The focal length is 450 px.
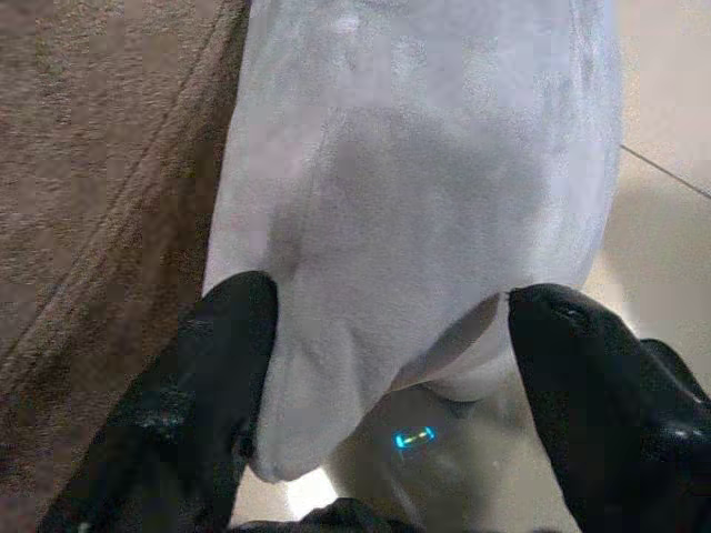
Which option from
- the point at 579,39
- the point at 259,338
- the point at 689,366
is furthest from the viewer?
the point at 689,366

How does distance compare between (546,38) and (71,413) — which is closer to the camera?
(546,38)

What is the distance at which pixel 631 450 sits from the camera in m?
0.063

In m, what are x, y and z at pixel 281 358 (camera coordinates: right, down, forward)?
(-0.016, 0.019, 0.092)

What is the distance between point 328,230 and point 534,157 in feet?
0.150

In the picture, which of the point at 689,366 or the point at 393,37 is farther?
the point at 689,366

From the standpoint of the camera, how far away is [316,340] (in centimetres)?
9.0

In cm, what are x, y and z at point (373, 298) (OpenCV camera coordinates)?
(0.3, 0.6, 9.0)

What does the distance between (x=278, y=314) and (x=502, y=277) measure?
1.95 inches

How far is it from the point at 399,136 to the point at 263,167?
3.2 centimetres

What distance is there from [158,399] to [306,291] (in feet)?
0.123

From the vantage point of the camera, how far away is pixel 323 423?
90 mm

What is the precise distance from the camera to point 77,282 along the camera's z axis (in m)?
0.113

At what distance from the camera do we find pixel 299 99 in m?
0.109

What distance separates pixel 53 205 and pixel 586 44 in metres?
0.133

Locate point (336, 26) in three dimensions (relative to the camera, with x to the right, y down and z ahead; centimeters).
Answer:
(-0.5, -5.4, 10.2)

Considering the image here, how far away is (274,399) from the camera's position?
0.298 feet

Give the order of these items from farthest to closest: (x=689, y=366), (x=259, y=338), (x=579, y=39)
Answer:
1. (x=689, y=366)
2. (x=579, y=39)
3. (x=259, y=338)

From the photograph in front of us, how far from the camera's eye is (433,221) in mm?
89

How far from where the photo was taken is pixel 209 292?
0.308ft

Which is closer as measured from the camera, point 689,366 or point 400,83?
point 400,83

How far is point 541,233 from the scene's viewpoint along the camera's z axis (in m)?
0.105

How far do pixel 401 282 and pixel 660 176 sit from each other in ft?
1.872
